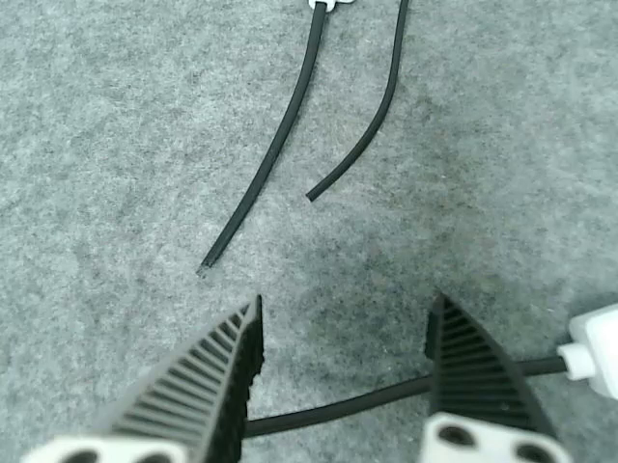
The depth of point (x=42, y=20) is 0.163 m.
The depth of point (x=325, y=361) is 0.158 m.
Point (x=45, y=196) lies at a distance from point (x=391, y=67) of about 0.135 m.
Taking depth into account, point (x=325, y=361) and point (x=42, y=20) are 0.164 m apart.
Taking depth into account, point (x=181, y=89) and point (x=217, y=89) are 0.014 m apart.
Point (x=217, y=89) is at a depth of 0.163 m.
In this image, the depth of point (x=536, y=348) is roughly 0.153 m.
